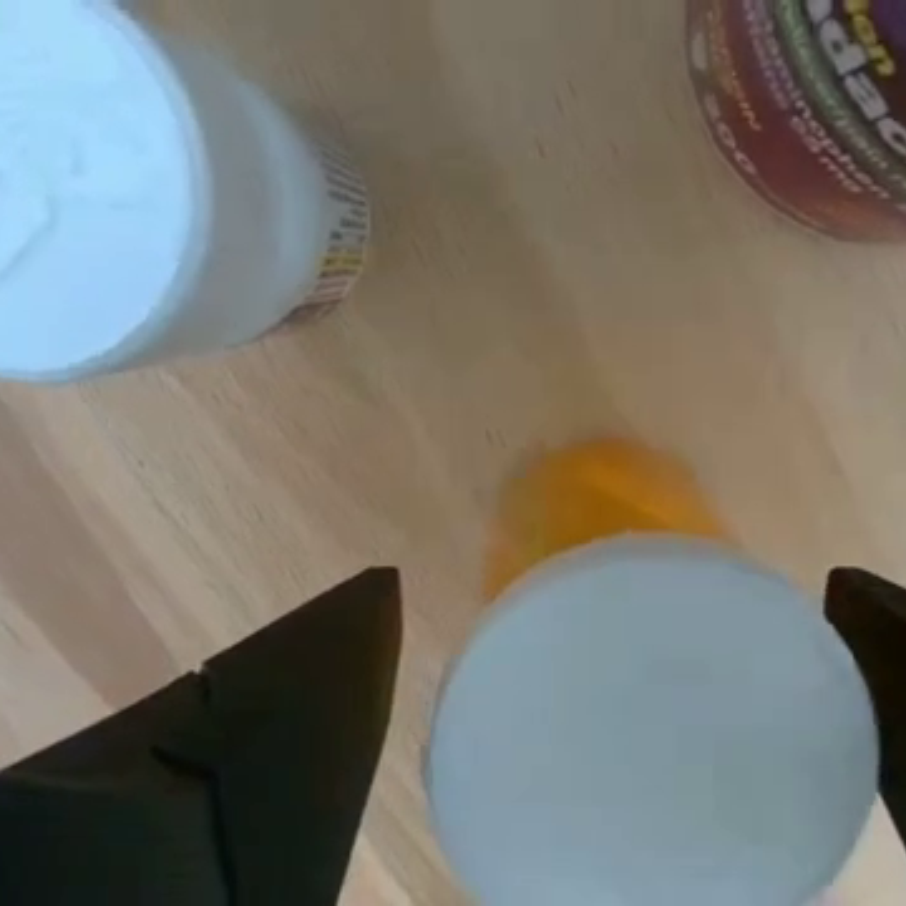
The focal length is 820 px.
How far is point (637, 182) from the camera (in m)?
0.135
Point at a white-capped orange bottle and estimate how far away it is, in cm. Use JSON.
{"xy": [643, 731], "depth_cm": 7.7}
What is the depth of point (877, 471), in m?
0.146
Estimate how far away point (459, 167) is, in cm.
13.5
